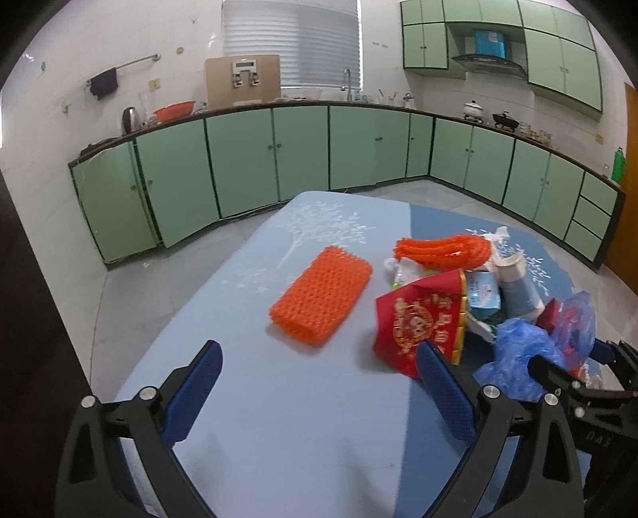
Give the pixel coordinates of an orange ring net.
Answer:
(443, 249)

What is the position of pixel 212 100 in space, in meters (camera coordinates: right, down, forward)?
(-0.702, -1.128, 1.206)

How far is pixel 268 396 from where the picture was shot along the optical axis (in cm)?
17.9

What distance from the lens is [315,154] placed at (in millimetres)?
1614

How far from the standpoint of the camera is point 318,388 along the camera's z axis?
186 mm

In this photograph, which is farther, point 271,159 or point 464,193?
point 464,193

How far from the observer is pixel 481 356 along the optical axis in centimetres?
19.6

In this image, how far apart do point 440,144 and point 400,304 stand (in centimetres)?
261.5

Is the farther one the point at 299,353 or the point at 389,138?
the point at 389,138

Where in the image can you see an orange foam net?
(321, 295)

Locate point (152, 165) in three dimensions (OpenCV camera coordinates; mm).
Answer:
(-903, -576, 1009)

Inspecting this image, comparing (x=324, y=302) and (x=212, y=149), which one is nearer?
(x=324, y=302)

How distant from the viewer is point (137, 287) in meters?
1.074

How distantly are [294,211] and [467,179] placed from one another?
2.300 metres

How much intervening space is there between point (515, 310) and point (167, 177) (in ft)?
4.956

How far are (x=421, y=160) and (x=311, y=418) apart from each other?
2626mm

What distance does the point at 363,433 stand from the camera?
0.152 metres

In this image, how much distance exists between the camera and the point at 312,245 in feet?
1.190

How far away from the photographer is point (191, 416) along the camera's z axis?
0.071 metres
